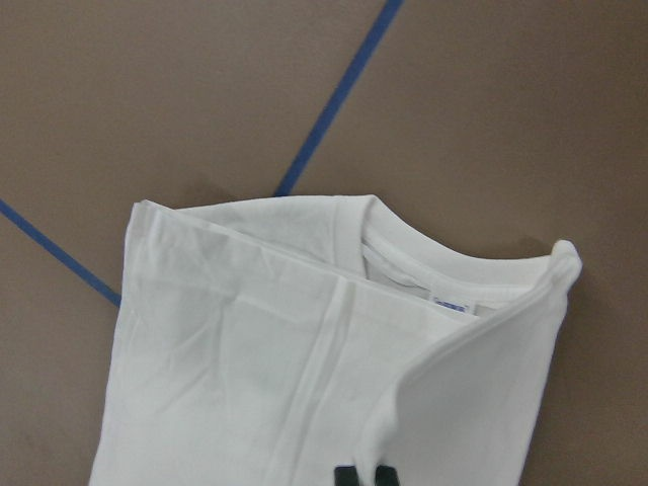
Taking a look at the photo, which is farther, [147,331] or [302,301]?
[147,331]

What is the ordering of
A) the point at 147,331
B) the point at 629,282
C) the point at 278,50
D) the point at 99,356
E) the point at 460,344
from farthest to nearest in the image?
the point at 99,356, the point at 147,331, the point at 278,50, the point at 629,282, the point at 460,344

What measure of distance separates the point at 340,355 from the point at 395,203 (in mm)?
114

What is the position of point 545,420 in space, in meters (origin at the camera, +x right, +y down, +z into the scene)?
(0.144, 0.118, 0.306)

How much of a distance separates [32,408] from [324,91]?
0.385 m

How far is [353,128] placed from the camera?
1.057 feet

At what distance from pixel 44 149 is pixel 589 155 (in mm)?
416

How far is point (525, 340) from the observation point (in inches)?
10.68

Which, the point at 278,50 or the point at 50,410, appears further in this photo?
the point at 50,410

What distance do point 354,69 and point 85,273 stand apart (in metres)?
0.277

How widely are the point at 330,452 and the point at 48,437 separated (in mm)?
271

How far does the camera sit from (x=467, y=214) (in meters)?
0.306

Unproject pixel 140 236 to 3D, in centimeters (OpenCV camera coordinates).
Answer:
(-14.9, -0.4, 37.7)

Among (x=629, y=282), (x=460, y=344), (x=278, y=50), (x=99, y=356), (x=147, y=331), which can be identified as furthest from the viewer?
(x=99, y=356)

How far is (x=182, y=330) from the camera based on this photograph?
36.5cm

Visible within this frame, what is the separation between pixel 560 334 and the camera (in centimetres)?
29.9

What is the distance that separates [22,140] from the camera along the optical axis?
402mm

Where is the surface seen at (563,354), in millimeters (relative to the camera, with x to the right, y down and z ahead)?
(152, 73, 299)

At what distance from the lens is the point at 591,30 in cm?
27.8

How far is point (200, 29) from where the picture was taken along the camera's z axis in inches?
13.64

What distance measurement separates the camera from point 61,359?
1.353 ft

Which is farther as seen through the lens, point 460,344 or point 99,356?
point 99,356

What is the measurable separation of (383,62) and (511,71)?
8.2cm
